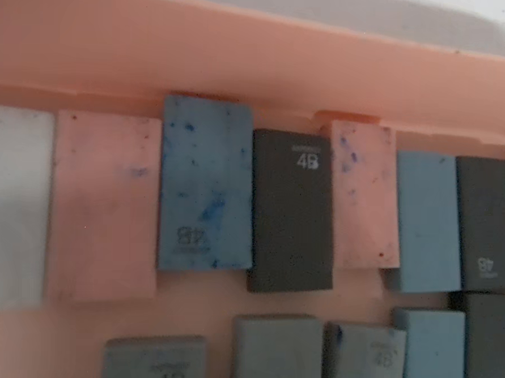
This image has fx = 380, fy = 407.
* **object width the black eraser at 291,158:** 0.025 metres.
* **the black eraser at 291,158 z distance from camera:** 0.114 metres.
